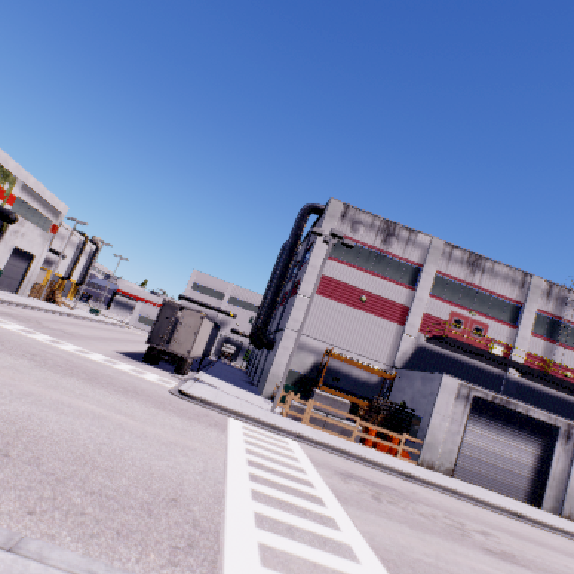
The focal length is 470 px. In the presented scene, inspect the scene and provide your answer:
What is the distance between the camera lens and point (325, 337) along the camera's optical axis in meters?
33.3

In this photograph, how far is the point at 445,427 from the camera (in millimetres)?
25114

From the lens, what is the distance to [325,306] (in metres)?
33.6

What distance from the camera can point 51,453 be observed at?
7.78 m

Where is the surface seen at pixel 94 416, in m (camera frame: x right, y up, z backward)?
(-4.55, -3.05, -11.27)

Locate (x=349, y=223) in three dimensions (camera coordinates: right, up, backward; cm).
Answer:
(456, 466, -3458)

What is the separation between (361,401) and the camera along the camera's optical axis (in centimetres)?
3103

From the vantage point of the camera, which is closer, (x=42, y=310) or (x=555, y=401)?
(x=555, y=401)

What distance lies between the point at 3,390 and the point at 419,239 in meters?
29.9

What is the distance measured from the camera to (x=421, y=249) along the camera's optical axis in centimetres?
3494

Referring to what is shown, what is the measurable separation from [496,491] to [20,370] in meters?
23.7

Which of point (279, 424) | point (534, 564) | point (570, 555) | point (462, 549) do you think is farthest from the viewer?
point (279, 424)

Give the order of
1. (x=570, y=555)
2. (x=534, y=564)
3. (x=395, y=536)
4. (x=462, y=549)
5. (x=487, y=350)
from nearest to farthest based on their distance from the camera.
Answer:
(x=395, y=536), (x=462, y=549), (x=534, y=564), (x=570, y=555), (x=487, y=350)

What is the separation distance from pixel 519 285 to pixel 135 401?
3022 cm

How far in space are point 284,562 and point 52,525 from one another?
3221 millimetres

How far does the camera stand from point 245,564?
6.39 metres

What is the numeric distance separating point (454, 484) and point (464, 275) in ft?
55.7

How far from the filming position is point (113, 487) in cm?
733

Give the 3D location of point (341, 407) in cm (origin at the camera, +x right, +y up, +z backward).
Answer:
(286, -623, -2492)

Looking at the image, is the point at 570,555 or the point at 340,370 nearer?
the point at 570,555

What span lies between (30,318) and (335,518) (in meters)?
27.2

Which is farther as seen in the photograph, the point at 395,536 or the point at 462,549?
the point at 462,549

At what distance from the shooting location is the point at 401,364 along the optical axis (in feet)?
110
